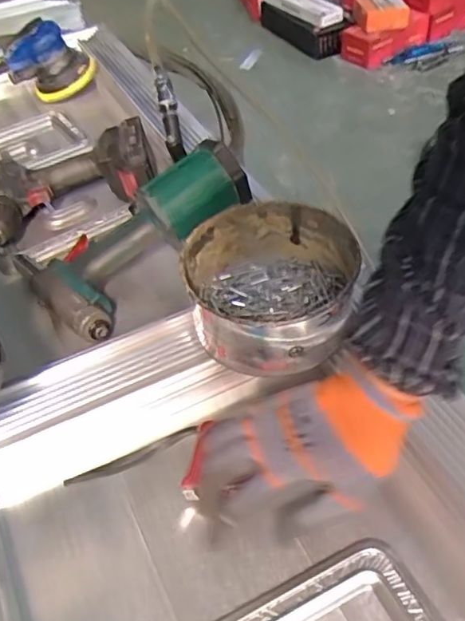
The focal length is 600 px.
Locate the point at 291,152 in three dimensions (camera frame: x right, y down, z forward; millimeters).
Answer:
(201, -531, 2055)

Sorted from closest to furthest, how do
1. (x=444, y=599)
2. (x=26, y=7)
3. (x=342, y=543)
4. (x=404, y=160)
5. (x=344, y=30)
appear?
(x=444, y=599) < (x=342, y=543) < (x=26, y=7) < (x=404, y=160) < (x=344, y=30)

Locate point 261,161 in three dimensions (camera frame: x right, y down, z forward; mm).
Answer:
(96, -490, 2009)

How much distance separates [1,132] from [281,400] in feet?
2.41

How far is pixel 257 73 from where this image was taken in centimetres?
229.6

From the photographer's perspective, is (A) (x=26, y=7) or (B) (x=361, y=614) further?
(A) (x=26, y=7)

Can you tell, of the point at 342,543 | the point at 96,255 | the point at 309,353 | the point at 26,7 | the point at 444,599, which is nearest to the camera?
the point at 444,599

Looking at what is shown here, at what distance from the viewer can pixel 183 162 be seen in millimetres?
701

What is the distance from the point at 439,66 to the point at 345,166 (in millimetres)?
622

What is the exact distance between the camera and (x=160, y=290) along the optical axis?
77.5 cm

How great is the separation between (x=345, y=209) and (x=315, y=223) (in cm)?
129.3

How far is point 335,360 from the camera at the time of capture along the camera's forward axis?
0.56 m

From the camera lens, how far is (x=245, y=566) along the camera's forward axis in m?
0.46

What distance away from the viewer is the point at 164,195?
0.68 meters

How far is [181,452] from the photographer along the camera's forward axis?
537 millimetres

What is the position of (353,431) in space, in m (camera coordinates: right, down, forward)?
(0.085, 0.085, 0.410)

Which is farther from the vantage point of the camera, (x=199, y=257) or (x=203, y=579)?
(x=199, y=257)

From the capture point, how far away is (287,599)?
17.15 inches

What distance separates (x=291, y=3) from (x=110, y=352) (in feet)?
7.26

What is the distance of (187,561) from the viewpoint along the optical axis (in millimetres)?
475

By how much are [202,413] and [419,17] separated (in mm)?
2181

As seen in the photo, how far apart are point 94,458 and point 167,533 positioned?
0.12 metres

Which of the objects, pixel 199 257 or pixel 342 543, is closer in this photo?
pixel 342 543
